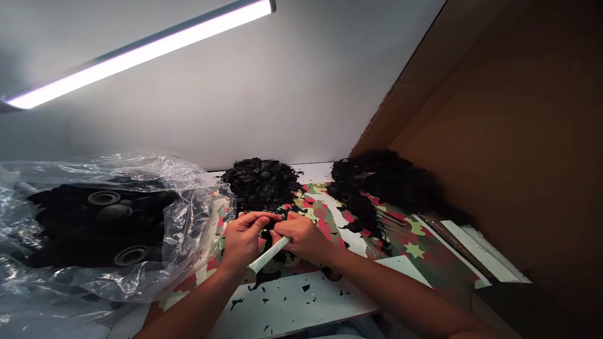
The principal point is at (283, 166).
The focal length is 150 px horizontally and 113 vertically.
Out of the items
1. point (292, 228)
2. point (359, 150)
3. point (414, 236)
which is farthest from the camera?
point (359, 150)

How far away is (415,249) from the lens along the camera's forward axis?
338 mm

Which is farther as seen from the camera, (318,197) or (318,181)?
(318,181)

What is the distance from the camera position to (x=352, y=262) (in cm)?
24.7

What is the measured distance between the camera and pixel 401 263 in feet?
1.029

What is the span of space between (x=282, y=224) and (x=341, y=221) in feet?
0.698

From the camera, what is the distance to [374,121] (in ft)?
1.553

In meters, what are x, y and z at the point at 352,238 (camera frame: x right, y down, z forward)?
(0.166, 0.230, 0.355)

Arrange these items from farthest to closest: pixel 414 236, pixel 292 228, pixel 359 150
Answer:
pixel 359 150 > pixel 414 236 > pixel 292 228

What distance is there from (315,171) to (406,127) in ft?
1.155

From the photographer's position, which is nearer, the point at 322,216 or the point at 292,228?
the point at 292,228

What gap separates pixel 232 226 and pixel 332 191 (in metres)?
0.313

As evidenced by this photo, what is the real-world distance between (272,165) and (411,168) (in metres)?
0.443

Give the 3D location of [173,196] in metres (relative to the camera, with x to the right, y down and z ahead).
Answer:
(-0.232, 0.083, 0.311)

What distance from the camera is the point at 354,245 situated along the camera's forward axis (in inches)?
13.35

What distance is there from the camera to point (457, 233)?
0.359 m

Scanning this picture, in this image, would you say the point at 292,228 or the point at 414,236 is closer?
the point at 292,228

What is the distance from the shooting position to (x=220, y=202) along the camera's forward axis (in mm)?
429

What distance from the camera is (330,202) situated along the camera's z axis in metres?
0.440

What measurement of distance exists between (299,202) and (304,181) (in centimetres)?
11.0

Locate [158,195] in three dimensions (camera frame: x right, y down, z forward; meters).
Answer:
(-0.256, 0.080, 0.300)

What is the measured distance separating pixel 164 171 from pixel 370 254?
51.4cm

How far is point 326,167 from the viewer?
0.580m
